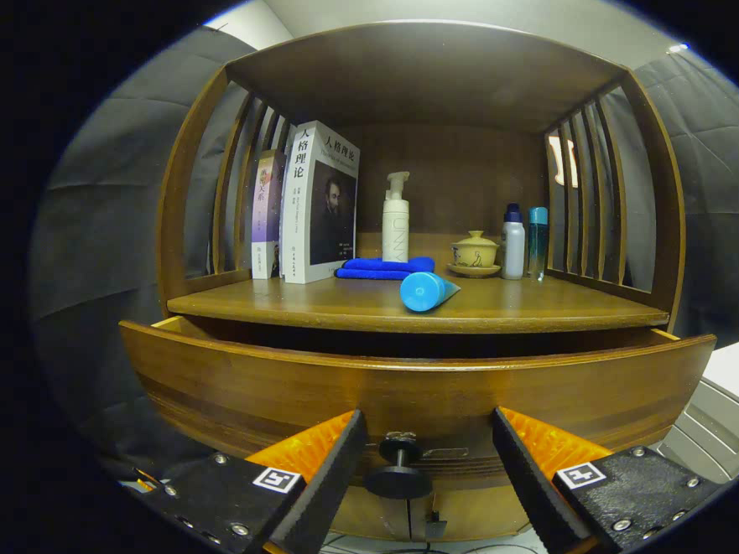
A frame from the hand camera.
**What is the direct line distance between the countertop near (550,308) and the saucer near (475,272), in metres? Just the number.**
0.195

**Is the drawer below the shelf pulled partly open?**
Yes, the drawer is partly open.

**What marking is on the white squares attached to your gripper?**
Black-and-white square marker patterns

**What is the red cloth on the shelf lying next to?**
The cloth is blue, not red; it's by the pump bottle.

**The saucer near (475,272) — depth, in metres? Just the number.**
0.395

